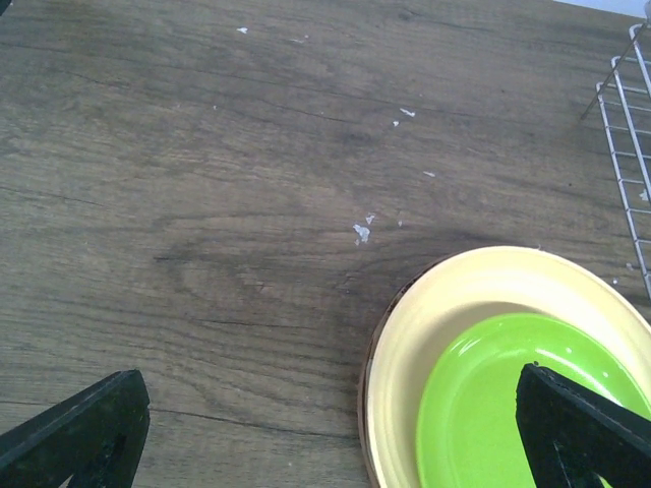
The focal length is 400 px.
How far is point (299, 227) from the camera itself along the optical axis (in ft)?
0.999

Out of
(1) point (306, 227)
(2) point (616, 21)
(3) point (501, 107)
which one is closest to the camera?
(1) point (306, 227)

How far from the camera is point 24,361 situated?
0.786 feet

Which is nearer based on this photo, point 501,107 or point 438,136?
point 438,136

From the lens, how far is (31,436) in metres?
0.062

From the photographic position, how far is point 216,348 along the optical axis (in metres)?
0.258

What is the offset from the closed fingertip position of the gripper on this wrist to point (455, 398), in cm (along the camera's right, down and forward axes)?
(7.1, 5.1, 13.0)

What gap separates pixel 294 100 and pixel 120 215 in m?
0.179

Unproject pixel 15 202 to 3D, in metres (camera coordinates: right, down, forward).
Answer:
(-0.226, -0.032, 0.283)

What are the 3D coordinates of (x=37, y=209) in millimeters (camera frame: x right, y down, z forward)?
(-210, -27, 283)

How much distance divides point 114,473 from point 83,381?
19.3 cm

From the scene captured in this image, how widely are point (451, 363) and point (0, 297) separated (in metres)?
0.285

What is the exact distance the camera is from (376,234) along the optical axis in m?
0.311

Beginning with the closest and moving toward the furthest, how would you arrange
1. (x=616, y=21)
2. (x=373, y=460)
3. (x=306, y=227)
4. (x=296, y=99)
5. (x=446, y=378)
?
(x=373, y=460)
(x=446, y=378)
(x=306, y=227)
(x=296, y=99)
(x=616, y=21)

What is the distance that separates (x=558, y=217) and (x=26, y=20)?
20.05 inches

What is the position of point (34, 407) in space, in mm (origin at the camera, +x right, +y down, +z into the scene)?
(-172, 93, 230)

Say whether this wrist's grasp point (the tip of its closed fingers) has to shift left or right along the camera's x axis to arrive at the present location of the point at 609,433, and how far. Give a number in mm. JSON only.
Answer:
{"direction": "right", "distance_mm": 45}

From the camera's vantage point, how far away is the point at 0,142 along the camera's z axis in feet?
0.993

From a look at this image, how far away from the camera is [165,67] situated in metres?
0.359

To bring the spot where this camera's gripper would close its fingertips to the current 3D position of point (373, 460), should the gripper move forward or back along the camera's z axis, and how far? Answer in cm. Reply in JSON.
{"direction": "forward", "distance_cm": 9.9}

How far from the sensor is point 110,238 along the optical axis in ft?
0.921

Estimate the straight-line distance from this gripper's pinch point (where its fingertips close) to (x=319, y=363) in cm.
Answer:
17.2

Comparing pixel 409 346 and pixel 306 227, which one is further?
pixel 306 227

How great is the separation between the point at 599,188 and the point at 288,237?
0.291 metres

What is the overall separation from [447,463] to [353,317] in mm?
105

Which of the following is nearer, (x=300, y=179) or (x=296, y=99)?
(x=300, y=179)

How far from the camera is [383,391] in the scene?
0.213 m
